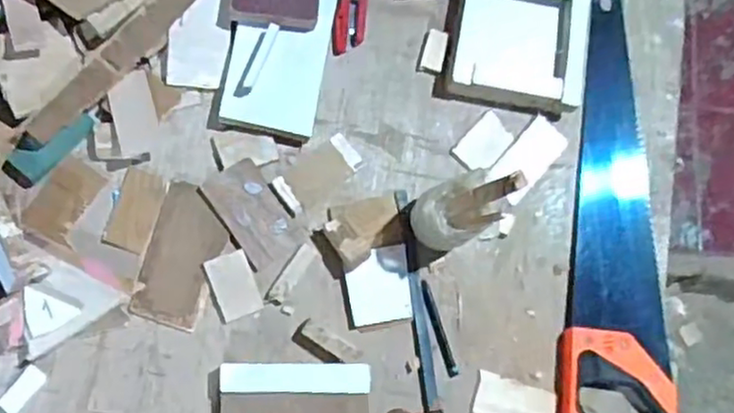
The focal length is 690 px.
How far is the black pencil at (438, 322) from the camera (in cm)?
70.7
